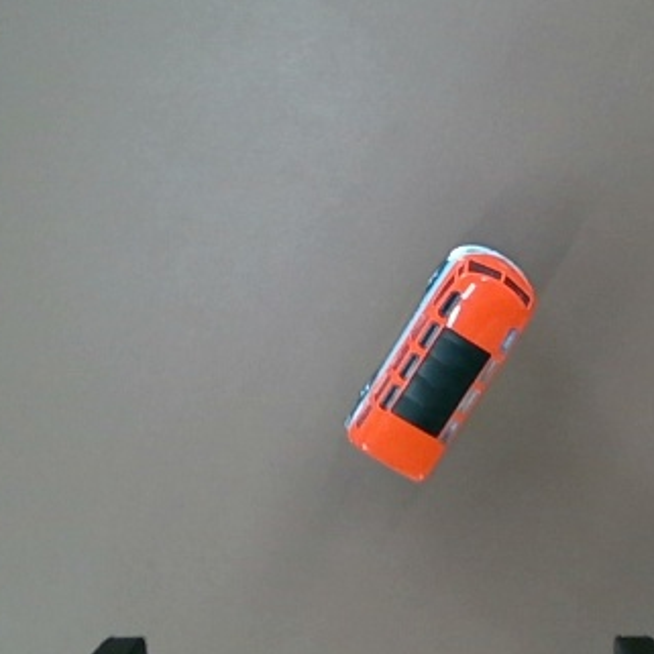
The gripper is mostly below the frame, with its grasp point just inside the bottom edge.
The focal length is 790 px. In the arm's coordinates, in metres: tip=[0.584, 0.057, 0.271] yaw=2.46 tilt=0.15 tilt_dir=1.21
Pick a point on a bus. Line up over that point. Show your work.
Bus: at (441, 363)
Spot straight below the gripper: (388, 371)
Offset right in the picture ≈ 0.026 m
Offset up in the picture ≈ 0.007 m
Picture right, in the arm's axes = (cos(yaw), sin(yaw)) = (cos(2.46), sin(2.46)) = (-0.777, 0.630)
Picture up, in the arm's axes = (-sin(yaw), cos(yaw)) = (-0.630, -0.777)
Move = offset right × picture right + offset up × picture up = 0.026 × (-0.777, 0.630) + 0.007 × (-0.630, -0.777) = (-0.025, 0.011) m
New position = tip + move = (0.584, 0.057) + (-0.025, 0.011) = (0.559, 0.068) m
Length of the move = √((-0.025)² + 0.011²) = 0.027 m
Lined up to begin with (within 0.02 m)? 0.027 ≥ 0.02, so no
